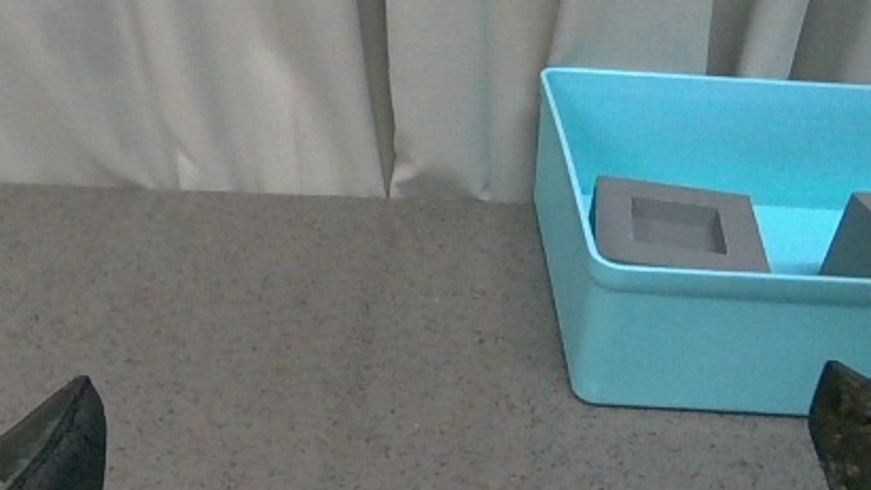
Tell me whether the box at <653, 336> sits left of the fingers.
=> no
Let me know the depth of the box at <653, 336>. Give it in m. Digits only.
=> 0.430
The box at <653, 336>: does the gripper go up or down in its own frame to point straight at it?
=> down
